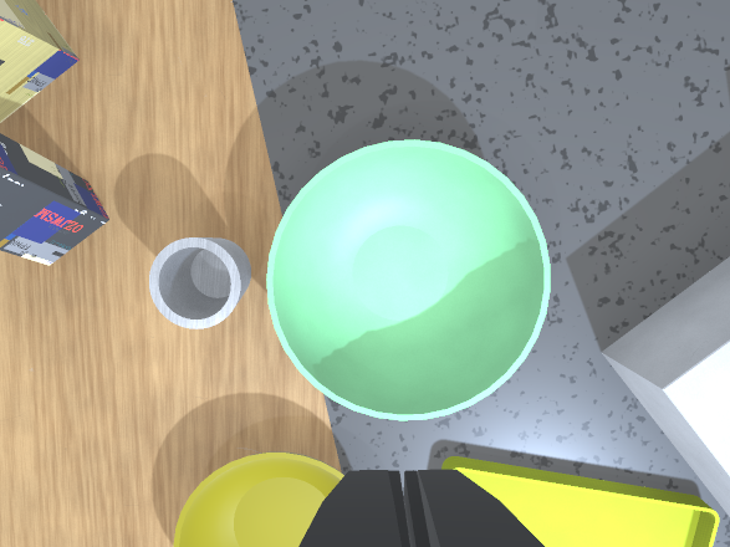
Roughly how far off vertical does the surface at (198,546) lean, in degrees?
around 33 deg
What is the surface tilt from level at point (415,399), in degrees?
around 73 deg
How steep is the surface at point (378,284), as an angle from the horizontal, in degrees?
around 0 deg
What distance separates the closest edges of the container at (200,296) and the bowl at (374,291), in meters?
around 0.012 m
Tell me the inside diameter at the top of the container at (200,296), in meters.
around 0.034 m
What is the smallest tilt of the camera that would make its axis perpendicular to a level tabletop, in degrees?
around 6 deg
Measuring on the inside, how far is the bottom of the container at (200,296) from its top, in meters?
around 0.050 m
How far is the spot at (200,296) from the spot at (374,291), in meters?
around 0.094 m
